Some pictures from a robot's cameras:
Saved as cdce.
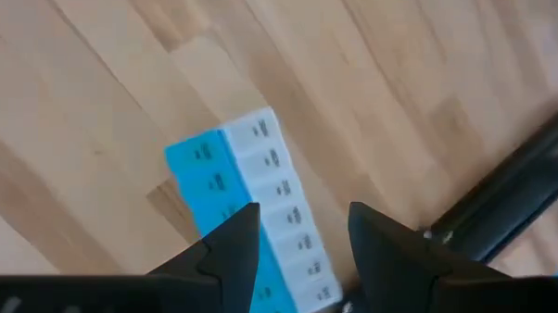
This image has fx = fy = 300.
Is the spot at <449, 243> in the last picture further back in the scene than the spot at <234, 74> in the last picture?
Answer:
yes
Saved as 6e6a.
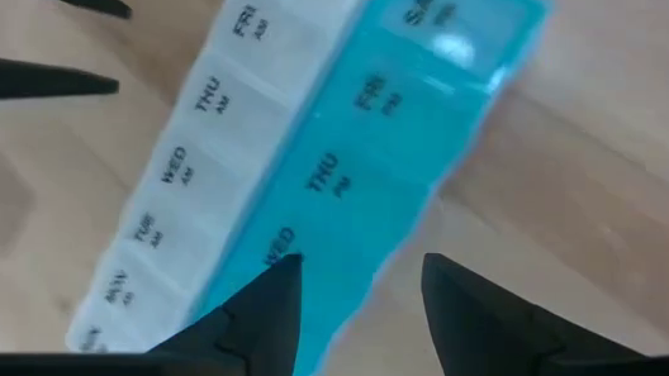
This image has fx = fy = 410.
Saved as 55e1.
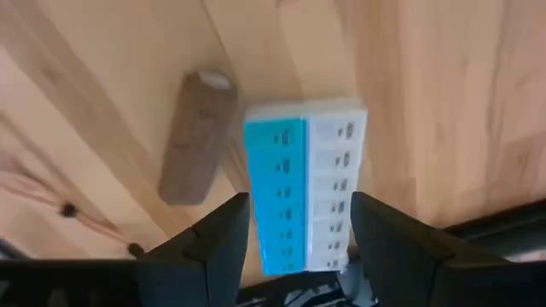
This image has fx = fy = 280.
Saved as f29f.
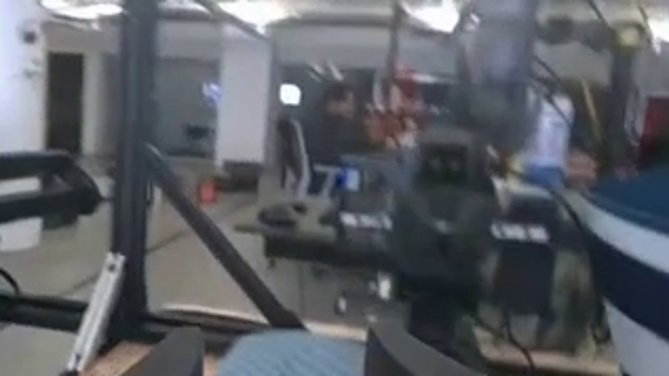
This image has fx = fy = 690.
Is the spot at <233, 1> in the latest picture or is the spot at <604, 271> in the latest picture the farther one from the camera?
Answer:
The spot at <233, 1> in the latest picture sits farther back.
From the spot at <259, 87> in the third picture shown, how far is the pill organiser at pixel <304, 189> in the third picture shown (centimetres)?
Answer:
9.2 centimetres or so.
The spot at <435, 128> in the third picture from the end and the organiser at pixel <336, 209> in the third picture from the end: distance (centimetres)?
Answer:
I'd say 3.7 centimetres.
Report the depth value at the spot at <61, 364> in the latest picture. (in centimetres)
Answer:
The camera is 69.7 centimetres from the spot at <61, 364> in the latest picture.
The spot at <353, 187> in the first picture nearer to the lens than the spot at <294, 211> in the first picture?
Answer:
no
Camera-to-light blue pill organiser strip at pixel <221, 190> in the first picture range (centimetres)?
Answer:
It's roughly 24.0 centimetres from the lens.
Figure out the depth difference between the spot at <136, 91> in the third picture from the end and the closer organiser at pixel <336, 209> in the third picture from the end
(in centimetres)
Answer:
Looks like 6.9 centimetres.
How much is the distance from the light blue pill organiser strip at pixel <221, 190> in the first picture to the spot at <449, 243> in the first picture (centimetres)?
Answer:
I'd say 25.8 centimetres.
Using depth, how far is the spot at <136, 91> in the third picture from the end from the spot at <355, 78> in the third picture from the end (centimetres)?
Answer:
Roughly 12.4 centimetres.
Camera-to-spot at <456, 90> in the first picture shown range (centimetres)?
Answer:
Roughly 32.7 centimetres from the viewpoint.
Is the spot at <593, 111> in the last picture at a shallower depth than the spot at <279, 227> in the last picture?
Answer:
no
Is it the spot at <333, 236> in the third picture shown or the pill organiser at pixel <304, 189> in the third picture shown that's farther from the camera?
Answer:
It would be the spot at <333, 236> in the third picture shown.
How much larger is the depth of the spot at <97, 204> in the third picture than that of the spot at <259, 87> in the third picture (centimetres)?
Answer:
The spot at <97, 204> in the third picture is farther by 4.9 centimetres.
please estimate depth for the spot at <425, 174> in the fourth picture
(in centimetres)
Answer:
I'd say 65.1 centimetres.
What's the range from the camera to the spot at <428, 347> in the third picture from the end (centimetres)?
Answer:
The camera is 14.8 centimetres from the spot at <428, 347> in the third picture from the end.
